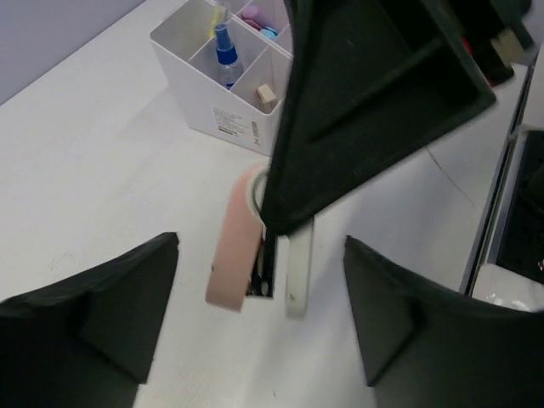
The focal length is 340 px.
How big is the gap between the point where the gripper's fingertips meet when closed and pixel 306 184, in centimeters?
4.2

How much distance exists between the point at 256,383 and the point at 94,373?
23.5 cm

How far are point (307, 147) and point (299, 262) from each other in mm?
42

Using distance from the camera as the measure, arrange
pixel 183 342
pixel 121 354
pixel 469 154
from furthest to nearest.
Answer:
pixel 469 154 → pixel 183 342 → pixel 121 354

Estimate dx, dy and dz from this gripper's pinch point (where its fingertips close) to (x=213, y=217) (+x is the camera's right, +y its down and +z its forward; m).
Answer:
(-0.061, -0.005, 0.233)

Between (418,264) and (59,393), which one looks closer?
(59,393)

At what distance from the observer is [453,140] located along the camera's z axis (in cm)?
41.8

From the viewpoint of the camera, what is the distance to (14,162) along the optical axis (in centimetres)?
45.5

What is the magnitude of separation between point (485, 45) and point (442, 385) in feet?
0.315

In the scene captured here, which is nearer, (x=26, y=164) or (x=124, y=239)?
(x=124, y=239)

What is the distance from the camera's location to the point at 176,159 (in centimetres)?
43.5

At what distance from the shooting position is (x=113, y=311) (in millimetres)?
92

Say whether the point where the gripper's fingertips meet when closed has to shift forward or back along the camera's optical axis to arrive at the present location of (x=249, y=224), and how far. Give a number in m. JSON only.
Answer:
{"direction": "back", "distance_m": 0.021}

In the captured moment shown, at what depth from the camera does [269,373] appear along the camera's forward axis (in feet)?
0.954

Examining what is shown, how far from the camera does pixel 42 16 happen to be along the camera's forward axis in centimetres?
53.2

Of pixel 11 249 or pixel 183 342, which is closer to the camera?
pixel 183 342

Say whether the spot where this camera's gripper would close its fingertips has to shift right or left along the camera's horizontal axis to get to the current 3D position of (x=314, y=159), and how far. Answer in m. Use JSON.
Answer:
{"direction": "right", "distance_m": 0.022}

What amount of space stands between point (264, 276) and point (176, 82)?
335 mm

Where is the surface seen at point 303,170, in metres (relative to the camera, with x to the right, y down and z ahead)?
(0.011, -0.013, 0.121)

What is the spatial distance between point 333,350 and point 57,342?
268 millimetres

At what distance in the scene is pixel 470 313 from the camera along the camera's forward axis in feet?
0.212

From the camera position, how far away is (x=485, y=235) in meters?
0.348

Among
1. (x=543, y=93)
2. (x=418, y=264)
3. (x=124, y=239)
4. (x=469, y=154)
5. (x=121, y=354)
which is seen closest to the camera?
(x=121, y=354)

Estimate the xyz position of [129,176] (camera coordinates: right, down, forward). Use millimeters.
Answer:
(-182, -39, 426)

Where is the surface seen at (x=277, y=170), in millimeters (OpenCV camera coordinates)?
(2, -13, 123)

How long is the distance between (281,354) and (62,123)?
45.3cm

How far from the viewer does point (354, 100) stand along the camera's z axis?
117 mm
